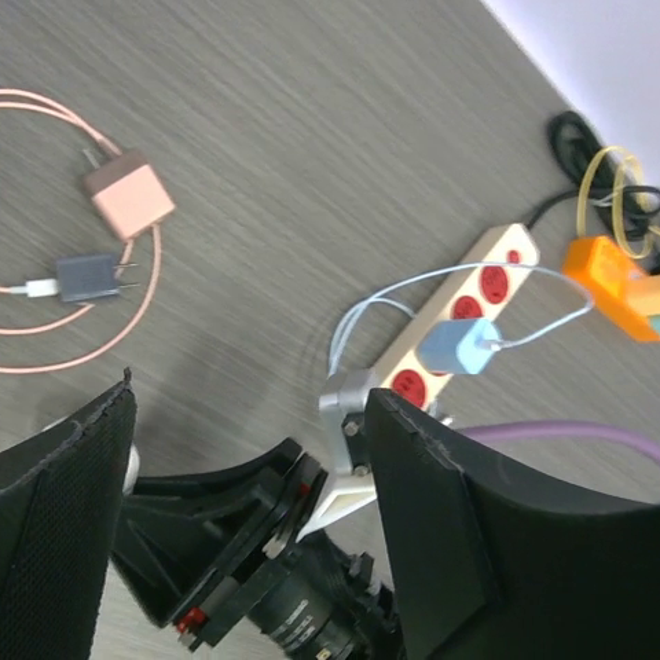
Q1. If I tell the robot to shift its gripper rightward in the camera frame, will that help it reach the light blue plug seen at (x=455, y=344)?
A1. yes

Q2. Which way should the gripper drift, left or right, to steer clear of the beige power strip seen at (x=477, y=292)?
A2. left

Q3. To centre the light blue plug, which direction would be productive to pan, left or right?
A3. right

